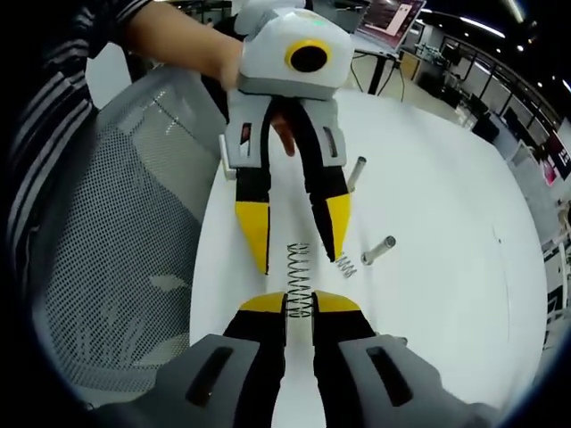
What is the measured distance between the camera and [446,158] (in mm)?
345

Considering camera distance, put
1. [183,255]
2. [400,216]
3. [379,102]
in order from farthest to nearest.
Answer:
1. [379,102]
2. [400,216]
3. [183,255]

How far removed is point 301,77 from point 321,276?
0.610 ft

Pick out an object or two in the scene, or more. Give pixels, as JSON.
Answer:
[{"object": "spring", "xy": [299, 274]}, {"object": "mesh chair", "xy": [133, 250]}]

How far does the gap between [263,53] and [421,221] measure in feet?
0.941

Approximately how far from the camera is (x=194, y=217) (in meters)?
0.240

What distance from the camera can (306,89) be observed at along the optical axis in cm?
11.7

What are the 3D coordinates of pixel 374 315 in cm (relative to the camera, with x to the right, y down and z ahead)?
(8.9, 11.4, 17.2)

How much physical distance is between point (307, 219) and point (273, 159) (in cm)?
11.5

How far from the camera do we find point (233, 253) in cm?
20.2

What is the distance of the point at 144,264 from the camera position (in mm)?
163

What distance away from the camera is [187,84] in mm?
217

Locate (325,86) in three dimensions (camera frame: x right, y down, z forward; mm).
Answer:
(23, -90, 114)

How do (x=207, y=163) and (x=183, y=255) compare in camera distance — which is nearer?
(x=183, y=255)

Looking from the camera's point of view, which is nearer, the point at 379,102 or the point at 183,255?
the point at 183,255

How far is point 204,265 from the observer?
0.629 feet

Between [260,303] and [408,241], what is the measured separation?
0.218 metres

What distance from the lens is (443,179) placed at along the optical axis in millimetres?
299
